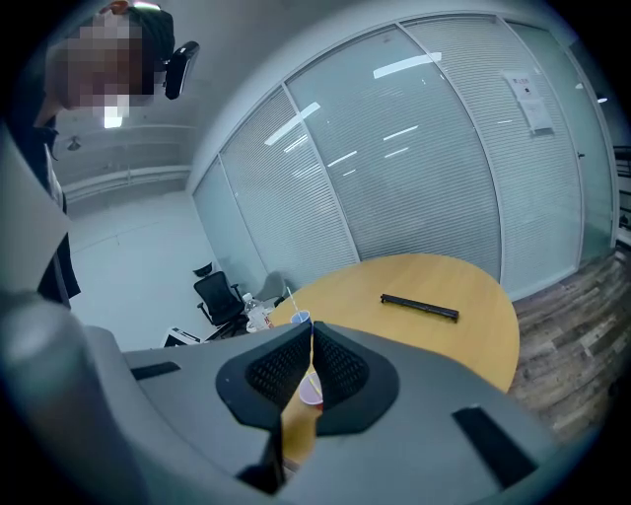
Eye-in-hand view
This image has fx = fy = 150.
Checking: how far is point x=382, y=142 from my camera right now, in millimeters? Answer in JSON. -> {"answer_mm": 801}
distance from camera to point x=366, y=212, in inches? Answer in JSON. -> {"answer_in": 40.1}
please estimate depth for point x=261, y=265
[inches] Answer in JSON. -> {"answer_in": 69.2}
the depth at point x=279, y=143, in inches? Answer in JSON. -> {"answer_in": 44.2}
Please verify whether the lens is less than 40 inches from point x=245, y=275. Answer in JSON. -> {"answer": false}
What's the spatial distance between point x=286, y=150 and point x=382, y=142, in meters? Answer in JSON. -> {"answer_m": 0.766}
